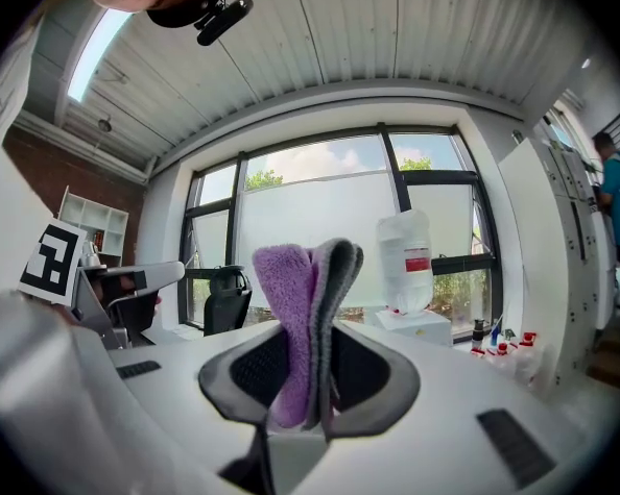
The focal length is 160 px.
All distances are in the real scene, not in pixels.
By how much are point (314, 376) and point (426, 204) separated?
62.31 inches

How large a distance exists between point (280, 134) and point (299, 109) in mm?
348

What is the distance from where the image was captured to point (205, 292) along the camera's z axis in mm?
1674

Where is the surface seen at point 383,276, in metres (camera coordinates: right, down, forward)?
(0.346, 0.138, 0.693)

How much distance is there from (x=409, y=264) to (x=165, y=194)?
2776 mm

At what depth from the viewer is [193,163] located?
173.6cm

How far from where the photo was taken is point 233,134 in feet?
4.77

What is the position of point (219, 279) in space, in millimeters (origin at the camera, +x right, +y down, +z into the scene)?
(-474, 172, 749)

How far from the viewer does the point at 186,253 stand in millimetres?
1761

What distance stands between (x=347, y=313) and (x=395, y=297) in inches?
27.80

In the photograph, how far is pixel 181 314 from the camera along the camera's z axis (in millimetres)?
1609

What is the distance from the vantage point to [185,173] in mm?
1755

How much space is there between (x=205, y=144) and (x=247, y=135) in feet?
2.21

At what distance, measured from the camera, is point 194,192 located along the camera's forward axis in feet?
6.26

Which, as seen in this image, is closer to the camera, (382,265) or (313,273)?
(313,273)

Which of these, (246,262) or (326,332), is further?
(246,262)

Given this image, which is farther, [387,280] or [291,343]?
[387,280]

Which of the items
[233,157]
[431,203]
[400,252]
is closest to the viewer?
[400,252]

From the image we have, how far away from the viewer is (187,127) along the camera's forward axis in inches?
55.79

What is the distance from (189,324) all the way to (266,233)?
4.943 ft

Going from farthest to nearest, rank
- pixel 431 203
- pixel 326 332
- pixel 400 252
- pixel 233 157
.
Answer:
pixel 233 157 → pixel 431 203 → pixel 400 252 → pixel 326 332

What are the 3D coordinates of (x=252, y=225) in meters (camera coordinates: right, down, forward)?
(-0.620, -0.234, 1.608)

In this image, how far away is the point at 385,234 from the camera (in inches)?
26.31
